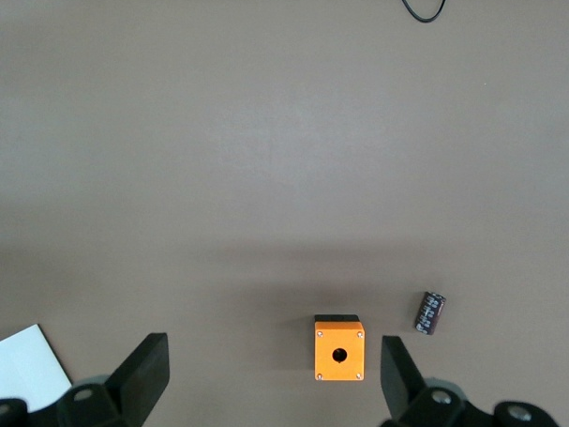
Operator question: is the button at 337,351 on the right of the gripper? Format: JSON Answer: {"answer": true}
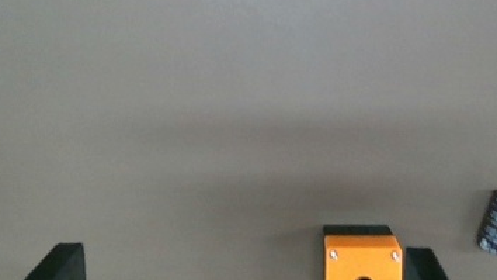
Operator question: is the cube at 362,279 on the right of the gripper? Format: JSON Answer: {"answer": true}
